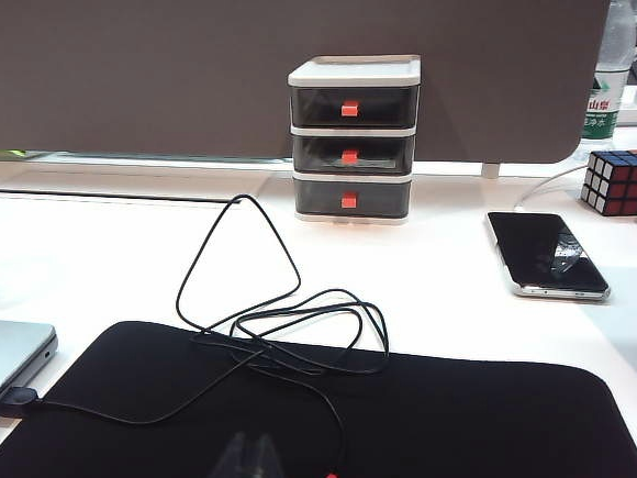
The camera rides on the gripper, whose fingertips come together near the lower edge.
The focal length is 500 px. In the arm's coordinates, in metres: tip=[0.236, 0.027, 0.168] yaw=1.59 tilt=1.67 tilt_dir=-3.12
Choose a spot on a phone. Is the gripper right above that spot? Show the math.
Phone: at (546, 256)
Going straight down, the gripper lands: below the picture
Gap right in the picture ≈ 0.222 m
Gap up in the picture ≈ 0.348 m
Picture right, in the arm's axes = (cos(yaw), sin(yaw)) = (cos(1.59), sin(1.59)) = (-0.019, 1.000)
Picture up, in the arm's axes = (-sin(yaw), cos(yaw)) = (-1.000, -0.019)
Move = gap right · picture right + gap up · picture up = 0.222 · (-0.019, 1.000) + 0.348 · (-1.000, -0.019) = (-0.352, 0.215) m
Target = tip + move = (0.236, 0.027) + (-0.352, 0.215) = (-0.116, 0.242) m
Length of the move = √((-0.352)² + 0.215²) = 0.412 m
Lined up (within 0.02 m)? 0.412 ≥ 0.02, so no
